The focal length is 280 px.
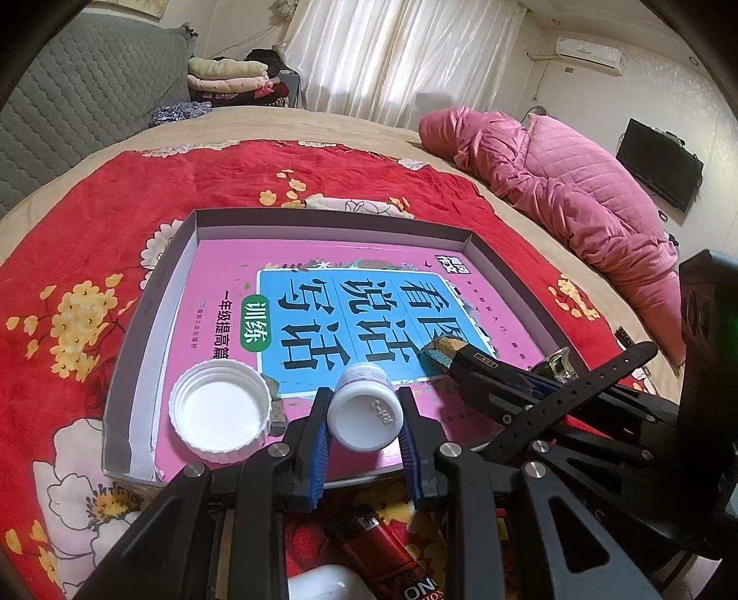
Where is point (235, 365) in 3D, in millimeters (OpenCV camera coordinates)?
(-65, 21, 129)

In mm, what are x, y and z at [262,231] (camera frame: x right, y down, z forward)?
(-96, -84, 240)

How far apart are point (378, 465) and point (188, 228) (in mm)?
229

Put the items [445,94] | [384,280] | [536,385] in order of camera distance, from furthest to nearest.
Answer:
1. [445,94]
2. [384,280]
3. [536,385]

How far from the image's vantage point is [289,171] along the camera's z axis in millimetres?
340

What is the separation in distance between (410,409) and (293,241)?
20.4 cm

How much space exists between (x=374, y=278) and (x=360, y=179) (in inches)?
10.68

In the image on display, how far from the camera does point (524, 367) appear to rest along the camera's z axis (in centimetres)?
20.2

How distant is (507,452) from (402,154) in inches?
34.50

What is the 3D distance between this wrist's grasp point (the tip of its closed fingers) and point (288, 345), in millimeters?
64

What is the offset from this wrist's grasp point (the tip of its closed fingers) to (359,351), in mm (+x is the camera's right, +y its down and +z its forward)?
(-4, -17, 45)

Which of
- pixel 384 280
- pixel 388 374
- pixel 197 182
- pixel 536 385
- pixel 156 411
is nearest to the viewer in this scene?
pixel 156 411

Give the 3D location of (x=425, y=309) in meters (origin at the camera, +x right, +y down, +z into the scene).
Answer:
(0.047, -0.010, 0.223)

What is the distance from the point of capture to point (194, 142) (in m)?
0.467

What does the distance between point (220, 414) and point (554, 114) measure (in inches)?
134.81

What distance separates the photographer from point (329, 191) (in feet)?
1.149

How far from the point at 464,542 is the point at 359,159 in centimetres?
61.8

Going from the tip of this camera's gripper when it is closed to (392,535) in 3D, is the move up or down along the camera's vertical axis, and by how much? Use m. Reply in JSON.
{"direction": "down", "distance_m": 0.064}

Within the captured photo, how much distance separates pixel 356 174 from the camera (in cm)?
43.8

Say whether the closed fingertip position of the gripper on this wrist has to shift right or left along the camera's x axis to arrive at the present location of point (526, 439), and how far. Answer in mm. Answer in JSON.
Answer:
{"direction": "right", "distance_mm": 62}

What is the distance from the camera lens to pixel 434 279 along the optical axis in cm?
26.0

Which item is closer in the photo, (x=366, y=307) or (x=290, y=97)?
(x=366, y=307)

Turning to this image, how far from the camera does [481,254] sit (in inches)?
11.60

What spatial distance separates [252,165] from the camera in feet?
1.200

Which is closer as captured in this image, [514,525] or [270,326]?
[514,525]

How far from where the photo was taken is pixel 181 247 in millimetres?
184

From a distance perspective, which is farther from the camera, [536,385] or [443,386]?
[443,386]
